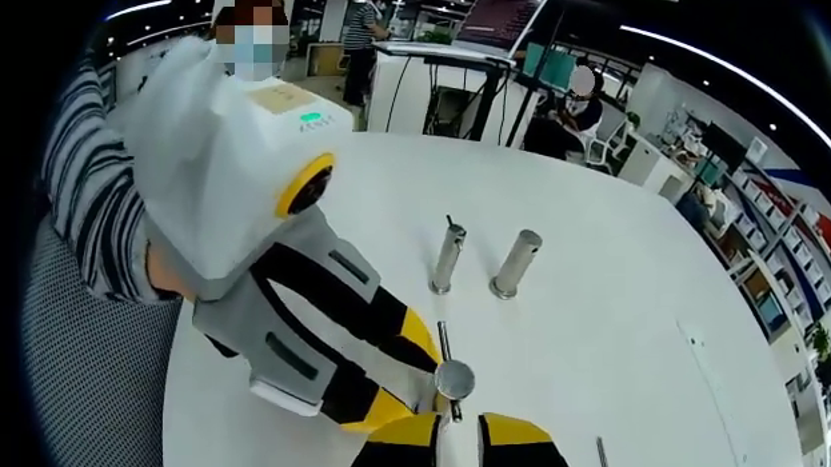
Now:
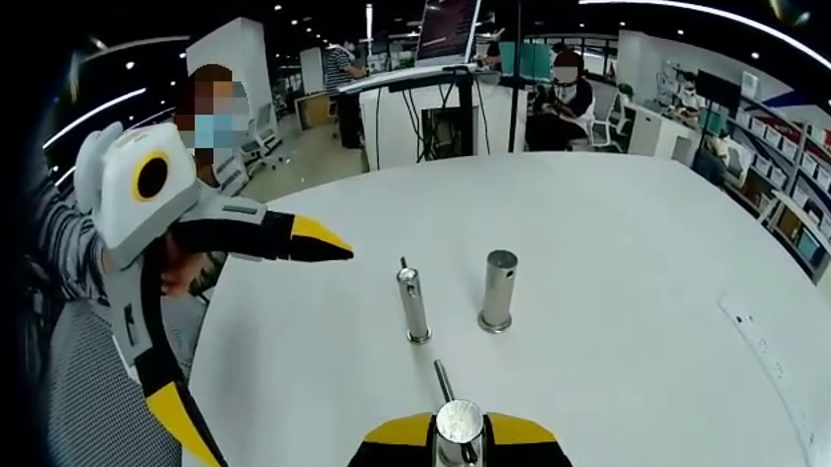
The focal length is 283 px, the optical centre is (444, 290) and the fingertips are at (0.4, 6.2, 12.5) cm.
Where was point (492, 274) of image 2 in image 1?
[519, 248]
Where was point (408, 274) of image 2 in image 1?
[460, 230]
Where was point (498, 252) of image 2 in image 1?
[527, 231]
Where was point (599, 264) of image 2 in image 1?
[588, 266]
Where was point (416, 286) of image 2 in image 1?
[461, 241]
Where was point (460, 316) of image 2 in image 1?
[474, 278]
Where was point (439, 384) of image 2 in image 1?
[439, 344]
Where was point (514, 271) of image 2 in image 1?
[537, 249]
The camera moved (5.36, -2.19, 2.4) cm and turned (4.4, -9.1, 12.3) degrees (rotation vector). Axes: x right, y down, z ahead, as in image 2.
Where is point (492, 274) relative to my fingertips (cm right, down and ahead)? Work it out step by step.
Match in image 1: (519, 248)
Lens distortion: small
With the camera's turn undone = (519, 248) rotated by (-4.4, 9.1, -12.3) degrees = (559, 248)
Shift in x = 559 - 492 = 67 px
Pixels from centre = 559 - 444 = 115 px
Depth = (focal length * move right - pixels from centre * move ahead) / shift = (283 * 5.36 - 115 * 2.4) / 67 = (1516.88 - 276) / 67 = 1240.88 / 67 = 18.5 cm
Right of the camera = (x - centre x) * depth / focal length = (492 - 444) * 18.5 / 283 = 3.1 cm
Down from the camera = (y - centre y) * depth / focal length = (274 - 290) * 18.5 / 283 = -1.0 cm
Offset = (right, down, depth) - fingertips = (3.1, -1.0, 18.5) - (0.4, 6.2, 12.5) = (2.7, -7.2, 6.0) cm
Would the fingertips close on that exact spot? no
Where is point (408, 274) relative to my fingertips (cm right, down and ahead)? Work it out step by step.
Match in image 1: (460, 230)
Lens distortion: small
With the camera's turn undone = (460, 230) rotated by (-4.4, 9.1, -12.3) degrees = (494, 245)
Shift in x = 494 - 408 = 86 px
Pixels from centre = 494 - 444 = 50 px
Depth = (focal length * move right - pixels from centre * move ahead) / shift = (283 * 5.36 - 50 * 2.4) / 86 = (1516.88 - 120) / 86 = 1396.88 / 86 = 16.2 cm
Right of the camera = (x - centre x) * depth / focal length = (408 - 444) * 16.2 / 283 = -2.1 cm
Down from the camera = (y - centre y) * depth / focal length = (274 - 290) * 16.2 / 283 = -0.9 cm
Offset = (right, down, depth) - fingertips = (-2.1, -0.9, 16.2) - (0.4, 6.2, 12.5) = (-2.5, -7.1, 3.7) cm
Would the fingertips close on that exact spot? no
